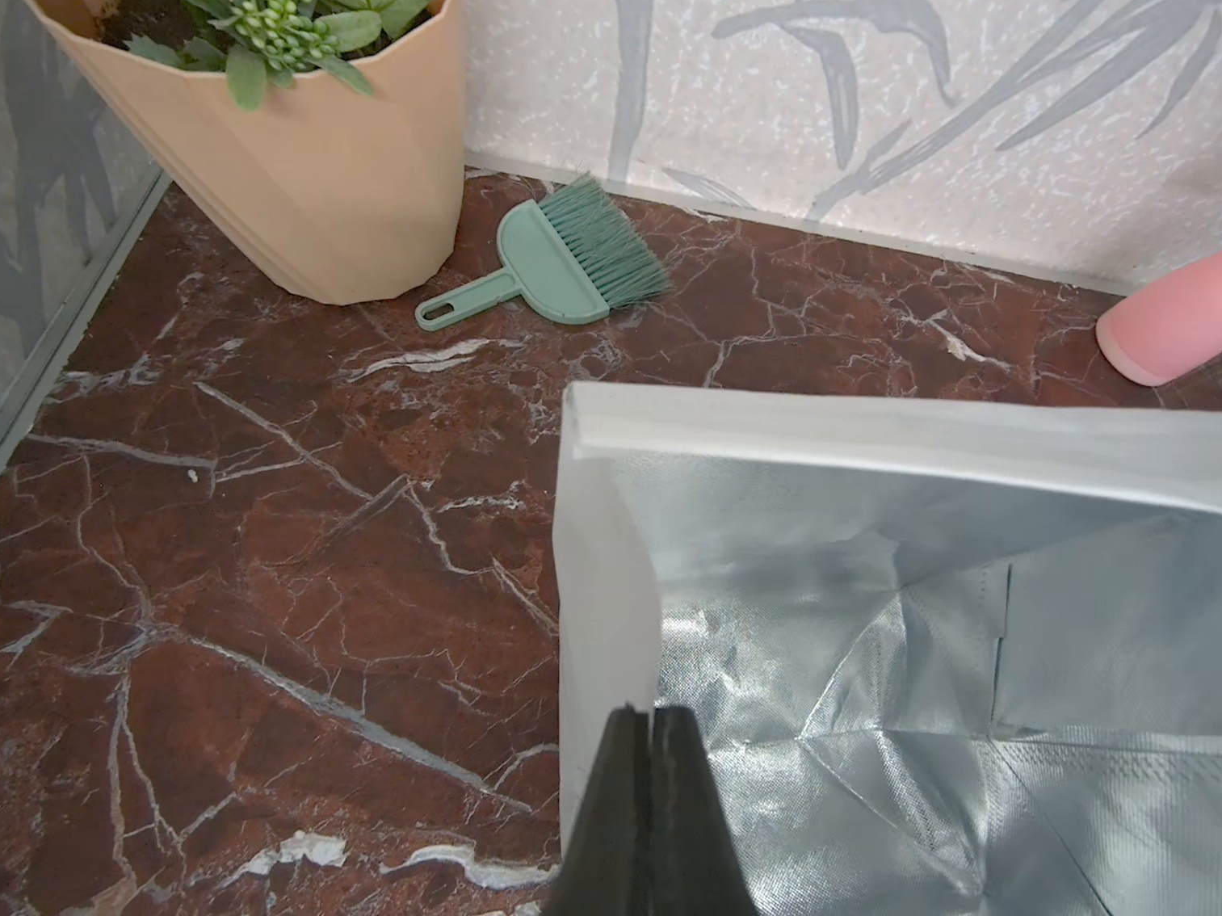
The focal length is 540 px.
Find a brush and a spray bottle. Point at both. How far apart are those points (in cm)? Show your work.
Brush: pixel (582, 267), depth ≈ 44.9 cm
Spray bottle: pixel (1196, 312), depth ≈ 47.1 cm
Gap in the image plane ≈ 53.2 cm
Depth gap = 47.1 − 44.9 = 2.2 cm
Total distance = √(gap in the image plane² + depth gap²) = √(53.2² + 2.2²) = 53.2 cm
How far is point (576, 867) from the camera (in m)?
0.06
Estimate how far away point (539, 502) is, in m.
0.37
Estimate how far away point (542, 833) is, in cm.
29.7
